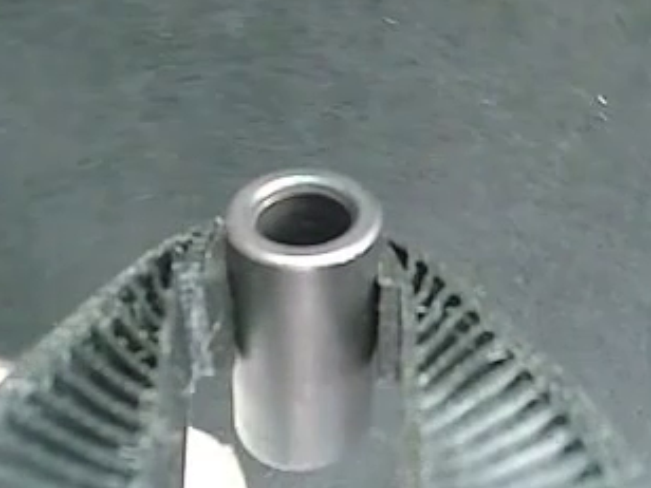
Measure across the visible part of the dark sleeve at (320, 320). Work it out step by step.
True span ≈ 1.9 cm
Edges: (233, 324), (376, 318)
Apparent span = √((376 − 233)² + (324 − 318)²) = 143 px
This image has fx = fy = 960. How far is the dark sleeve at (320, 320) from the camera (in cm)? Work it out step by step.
Distance from the camera = focal length × true span ÷ apparent span = 960 × 1.9 ÷ 143 = 12.8 cm
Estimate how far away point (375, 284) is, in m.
0.124
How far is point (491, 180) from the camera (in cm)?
23.7
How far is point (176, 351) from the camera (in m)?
0.110
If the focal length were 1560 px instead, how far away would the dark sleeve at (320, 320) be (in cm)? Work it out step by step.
Distance from the camera = focal length × true span ÷ apparent span = 1560 × 1.9 ÷ 143 = 20.7 cm
